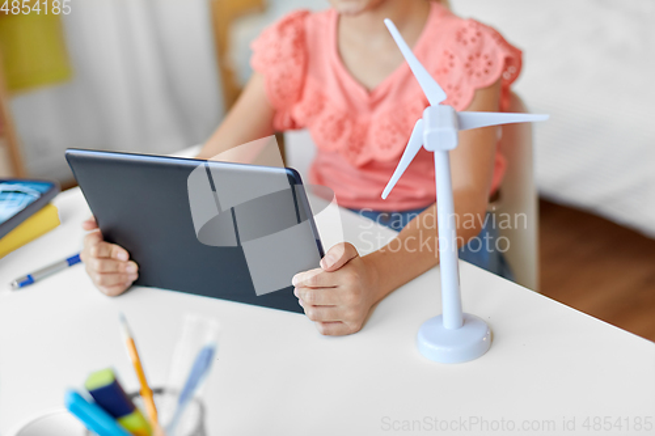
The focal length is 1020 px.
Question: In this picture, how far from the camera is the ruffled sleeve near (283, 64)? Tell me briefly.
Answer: 130.3 cm from the camera.

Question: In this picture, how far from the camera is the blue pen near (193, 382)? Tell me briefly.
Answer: 66.6 cm from the camera.

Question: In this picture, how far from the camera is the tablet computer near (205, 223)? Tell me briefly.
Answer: 89.4 cm from the camera.

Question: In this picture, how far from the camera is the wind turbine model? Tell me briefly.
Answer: 79.5 cm from the camera.

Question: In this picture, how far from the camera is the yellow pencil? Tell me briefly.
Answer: 70.1 cm from the camera.

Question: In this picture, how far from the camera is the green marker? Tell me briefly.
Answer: 68.2 cm from the camera.

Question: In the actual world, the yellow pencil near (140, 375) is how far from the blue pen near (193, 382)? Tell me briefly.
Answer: Around 5.3 cm.

